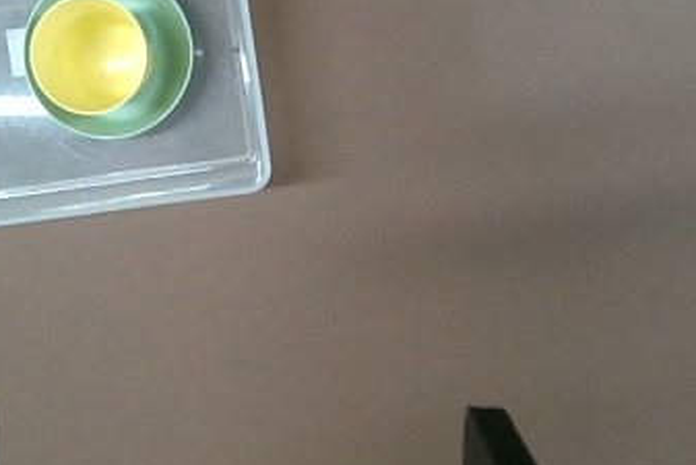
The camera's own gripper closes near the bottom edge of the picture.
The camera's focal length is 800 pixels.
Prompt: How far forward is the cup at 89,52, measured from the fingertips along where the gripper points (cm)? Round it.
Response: 38 cm.

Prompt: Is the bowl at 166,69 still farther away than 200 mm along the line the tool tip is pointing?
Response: Yes.

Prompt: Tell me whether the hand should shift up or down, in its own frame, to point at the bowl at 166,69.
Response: Up.

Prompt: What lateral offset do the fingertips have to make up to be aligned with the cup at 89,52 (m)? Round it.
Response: 0.12 m left.

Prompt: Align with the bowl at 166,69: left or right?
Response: Left.

